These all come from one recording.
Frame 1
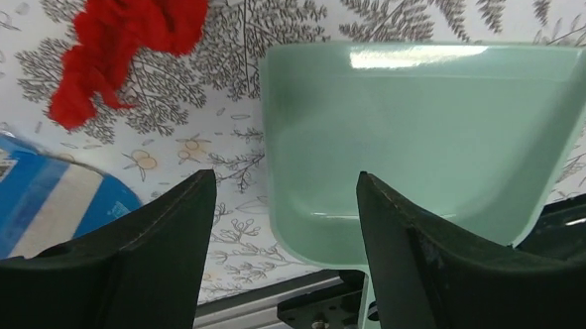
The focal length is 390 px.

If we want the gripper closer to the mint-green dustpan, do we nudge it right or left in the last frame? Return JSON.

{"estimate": "right"}

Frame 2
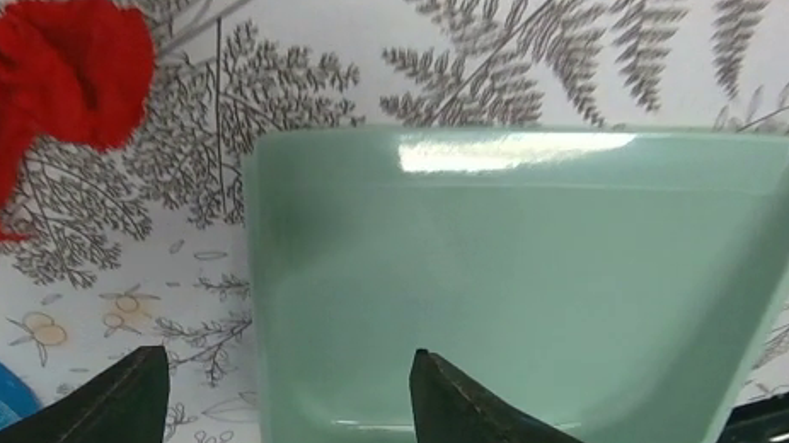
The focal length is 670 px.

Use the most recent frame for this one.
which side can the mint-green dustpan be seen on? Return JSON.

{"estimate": "right"}

